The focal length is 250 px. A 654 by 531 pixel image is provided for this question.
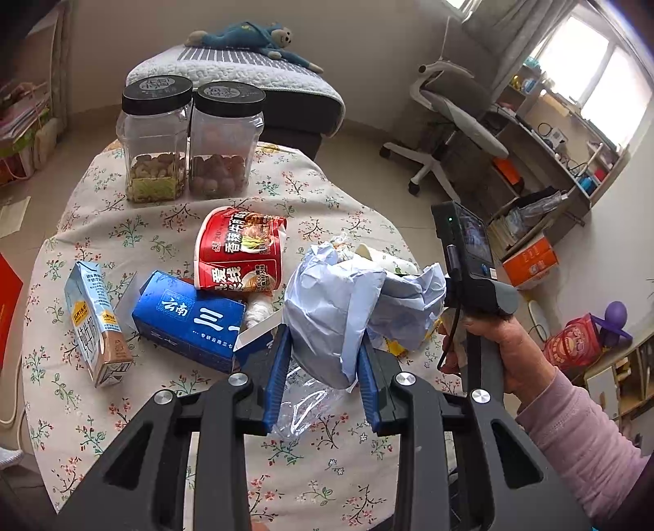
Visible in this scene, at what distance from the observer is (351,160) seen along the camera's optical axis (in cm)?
111.8

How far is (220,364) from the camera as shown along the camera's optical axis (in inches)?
8.08

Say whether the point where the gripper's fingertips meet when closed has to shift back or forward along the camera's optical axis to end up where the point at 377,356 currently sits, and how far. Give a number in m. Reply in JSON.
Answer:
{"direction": "back", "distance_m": 0.037}

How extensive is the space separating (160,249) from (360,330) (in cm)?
27.0

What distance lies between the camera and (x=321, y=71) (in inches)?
23.61

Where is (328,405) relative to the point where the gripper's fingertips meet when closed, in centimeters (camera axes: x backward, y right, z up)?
(-10.7, 0.7, -10.7)

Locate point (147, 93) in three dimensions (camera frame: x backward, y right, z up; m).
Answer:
(-0.174, -0.192, 0.195)

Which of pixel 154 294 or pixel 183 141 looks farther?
pixel 183 141

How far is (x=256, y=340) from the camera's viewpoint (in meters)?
0.206

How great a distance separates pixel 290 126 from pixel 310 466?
26.76 inches

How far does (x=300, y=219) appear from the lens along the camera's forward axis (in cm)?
38.0

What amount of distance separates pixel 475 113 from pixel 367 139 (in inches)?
28.23

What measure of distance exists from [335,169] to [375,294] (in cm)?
100.7

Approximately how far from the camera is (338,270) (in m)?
0.113

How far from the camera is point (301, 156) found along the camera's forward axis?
1.515ft

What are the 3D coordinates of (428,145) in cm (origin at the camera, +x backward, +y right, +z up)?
(-130.8, 65.3, 76.4)

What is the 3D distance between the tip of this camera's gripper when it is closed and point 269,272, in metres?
0.125

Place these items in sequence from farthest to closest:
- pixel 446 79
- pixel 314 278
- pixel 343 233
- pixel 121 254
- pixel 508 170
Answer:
pixel 508 170 > pixel 446 79 > pixel 343 233 > pixel 121 254 > pixel 314 278

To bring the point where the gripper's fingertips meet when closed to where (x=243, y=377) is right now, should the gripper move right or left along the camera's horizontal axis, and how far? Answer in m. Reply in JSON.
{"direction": "left", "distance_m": 0.026}

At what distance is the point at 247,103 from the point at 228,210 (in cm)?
13.0

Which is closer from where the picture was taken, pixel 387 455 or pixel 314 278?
pixel 314 278

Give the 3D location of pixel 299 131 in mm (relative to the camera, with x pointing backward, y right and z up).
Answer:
(-595, -59, 367)

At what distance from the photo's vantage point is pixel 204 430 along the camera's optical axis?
2.07 inches

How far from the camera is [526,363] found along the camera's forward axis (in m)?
0.154

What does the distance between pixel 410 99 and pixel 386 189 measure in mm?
689

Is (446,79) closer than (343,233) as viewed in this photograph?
No

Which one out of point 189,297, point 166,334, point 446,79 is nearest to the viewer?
point 166,334
